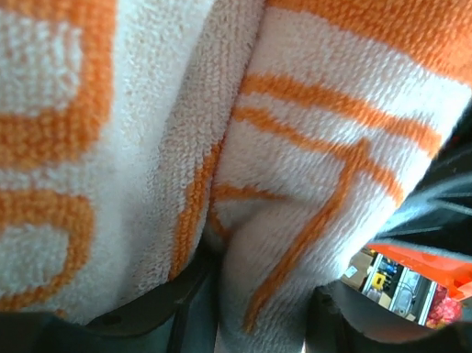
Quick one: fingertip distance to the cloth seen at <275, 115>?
About 7.3 centimeters straight-line.
